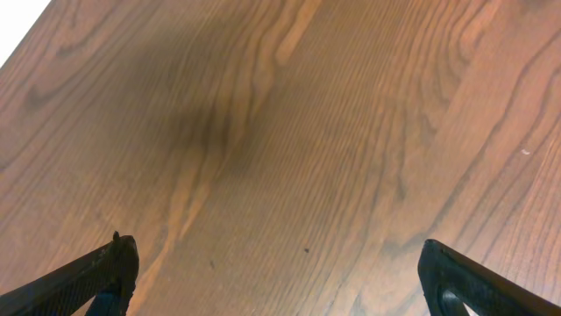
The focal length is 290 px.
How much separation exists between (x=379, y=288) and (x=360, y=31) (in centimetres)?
27.6

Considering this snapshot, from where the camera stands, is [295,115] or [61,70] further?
[61,70]

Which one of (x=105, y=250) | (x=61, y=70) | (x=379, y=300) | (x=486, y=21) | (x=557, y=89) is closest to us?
(x=105, y=250)

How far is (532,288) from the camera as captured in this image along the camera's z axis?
252mm

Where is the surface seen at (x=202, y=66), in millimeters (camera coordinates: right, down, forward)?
(-91, -110, 345)

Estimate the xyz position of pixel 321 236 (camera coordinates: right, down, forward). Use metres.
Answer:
(0.043, 0.080, 0.284)

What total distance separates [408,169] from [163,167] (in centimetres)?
26.5

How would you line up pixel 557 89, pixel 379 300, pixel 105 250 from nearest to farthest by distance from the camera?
pixel 105 250
pixel 379 300
pixel 557 89

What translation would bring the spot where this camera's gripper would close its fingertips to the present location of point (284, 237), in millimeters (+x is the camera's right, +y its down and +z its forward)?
(7, 47, 194)

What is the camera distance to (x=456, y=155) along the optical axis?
0.28m

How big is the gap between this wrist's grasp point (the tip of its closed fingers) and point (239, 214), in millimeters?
211

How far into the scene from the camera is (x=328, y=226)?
0.29 metres

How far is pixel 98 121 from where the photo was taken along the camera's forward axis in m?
0.35

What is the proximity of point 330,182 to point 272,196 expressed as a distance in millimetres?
62

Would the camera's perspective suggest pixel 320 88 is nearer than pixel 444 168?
No

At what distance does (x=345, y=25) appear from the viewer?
13.08 inches

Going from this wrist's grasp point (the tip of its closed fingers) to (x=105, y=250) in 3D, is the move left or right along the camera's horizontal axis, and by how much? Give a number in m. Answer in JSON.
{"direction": "left", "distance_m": 0.049}

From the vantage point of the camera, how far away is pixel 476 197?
27.4 centimetres

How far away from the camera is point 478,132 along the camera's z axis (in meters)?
0.29

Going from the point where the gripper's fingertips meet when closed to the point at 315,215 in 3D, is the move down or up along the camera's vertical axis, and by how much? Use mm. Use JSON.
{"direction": "down", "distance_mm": 25}

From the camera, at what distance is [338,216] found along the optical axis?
28.7cm

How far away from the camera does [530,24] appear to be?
0.997 feet

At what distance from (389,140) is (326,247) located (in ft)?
0.42

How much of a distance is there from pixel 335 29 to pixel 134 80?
254 mm

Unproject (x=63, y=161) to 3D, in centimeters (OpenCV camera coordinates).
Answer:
(-26.0, 0.6, 34.2)

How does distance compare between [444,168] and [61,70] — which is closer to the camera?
[444,168]

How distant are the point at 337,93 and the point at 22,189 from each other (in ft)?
1.28
